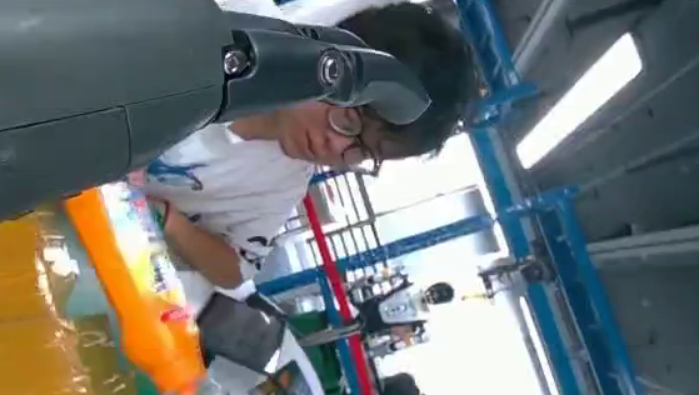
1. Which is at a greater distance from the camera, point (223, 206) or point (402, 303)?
Point (402, 303).
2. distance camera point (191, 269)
About 94.3 centimetres.
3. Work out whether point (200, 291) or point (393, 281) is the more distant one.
Point (393, 281).
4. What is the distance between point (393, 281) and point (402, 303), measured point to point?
About 24.1 centimetres.
